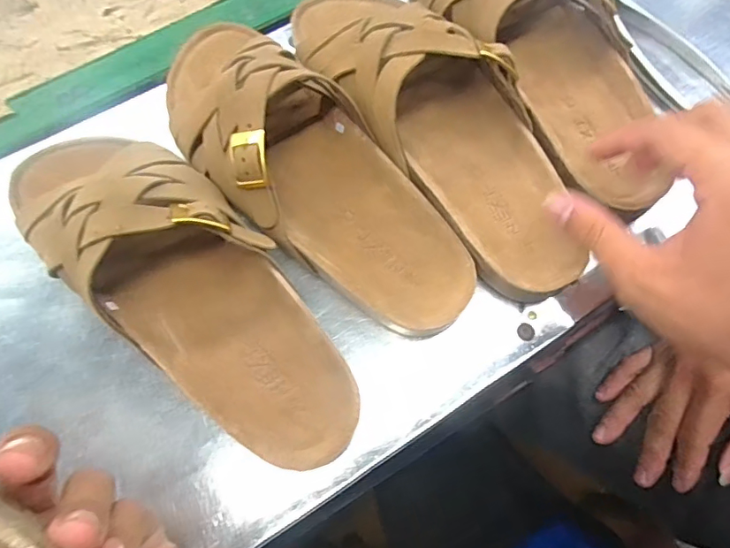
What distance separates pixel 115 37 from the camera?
1.275ft

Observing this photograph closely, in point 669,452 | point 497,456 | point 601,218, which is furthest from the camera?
point 497,456

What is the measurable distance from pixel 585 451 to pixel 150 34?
48.1cm

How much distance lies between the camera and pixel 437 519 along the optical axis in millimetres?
430

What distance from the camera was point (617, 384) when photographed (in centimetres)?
42.4

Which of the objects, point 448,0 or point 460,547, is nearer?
point 448,0

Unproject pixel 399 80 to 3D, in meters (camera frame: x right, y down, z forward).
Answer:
(0.019, -0.110, 0.290)

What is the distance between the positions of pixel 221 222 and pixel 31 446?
0.138 m

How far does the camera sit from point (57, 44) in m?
0.385

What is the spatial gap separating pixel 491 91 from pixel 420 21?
0.069 m

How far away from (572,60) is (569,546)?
34.7 cm

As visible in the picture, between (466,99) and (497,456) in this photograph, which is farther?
(497,456)

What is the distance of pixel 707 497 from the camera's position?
38.5 cm

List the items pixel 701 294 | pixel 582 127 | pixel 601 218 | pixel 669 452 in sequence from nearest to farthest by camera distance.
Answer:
1. pixel 701 294
2. pixel 601 218
3. pixel 582 127
4. pixel 669 452

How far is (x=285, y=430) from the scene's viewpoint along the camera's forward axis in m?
0.270

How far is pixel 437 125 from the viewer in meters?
0.341

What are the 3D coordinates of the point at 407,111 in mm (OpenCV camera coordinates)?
(29, -110, 344)

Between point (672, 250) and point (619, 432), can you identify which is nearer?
point (672, 250)

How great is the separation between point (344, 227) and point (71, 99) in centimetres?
22.9

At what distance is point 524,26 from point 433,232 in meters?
0.191

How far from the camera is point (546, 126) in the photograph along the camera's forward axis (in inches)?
13.11

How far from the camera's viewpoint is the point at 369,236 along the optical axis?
315 millimetres

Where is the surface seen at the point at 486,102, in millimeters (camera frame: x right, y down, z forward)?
(82, -117, 345)
